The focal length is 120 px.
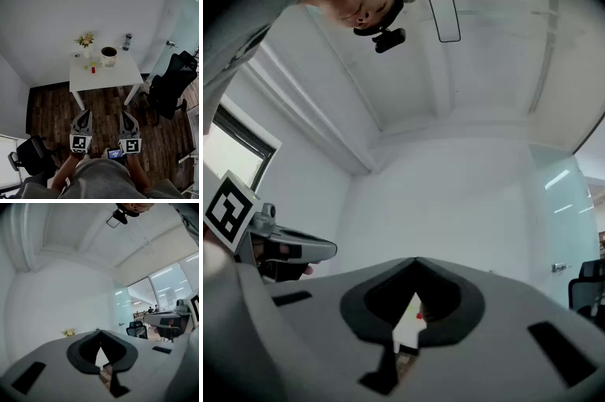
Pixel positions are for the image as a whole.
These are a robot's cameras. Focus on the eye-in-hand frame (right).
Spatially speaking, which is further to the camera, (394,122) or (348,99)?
(394,122)

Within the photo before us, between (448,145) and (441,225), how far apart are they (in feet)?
3.242

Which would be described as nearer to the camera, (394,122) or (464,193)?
(464,193)

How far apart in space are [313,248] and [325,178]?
1511 millimetres

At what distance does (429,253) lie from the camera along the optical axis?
100.6cm

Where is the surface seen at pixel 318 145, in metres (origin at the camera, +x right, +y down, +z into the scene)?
(-1.005, -0.634, 1.167)

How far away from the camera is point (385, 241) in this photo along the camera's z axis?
1.207 meters

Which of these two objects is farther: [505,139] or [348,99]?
[348,99]

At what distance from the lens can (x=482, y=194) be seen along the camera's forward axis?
0.991 meters

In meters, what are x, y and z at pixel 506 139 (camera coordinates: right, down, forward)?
(1.256, -0.775, 1.053)

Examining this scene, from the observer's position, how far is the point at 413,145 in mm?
1538

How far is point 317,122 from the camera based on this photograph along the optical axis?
2.858 feet

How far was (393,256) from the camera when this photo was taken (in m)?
1.122

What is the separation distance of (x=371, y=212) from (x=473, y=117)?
2066mm

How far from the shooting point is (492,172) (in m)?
1.010

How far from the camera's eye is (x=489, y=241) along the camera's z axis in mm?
839

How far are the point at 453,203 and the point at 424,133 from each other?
3.792ft
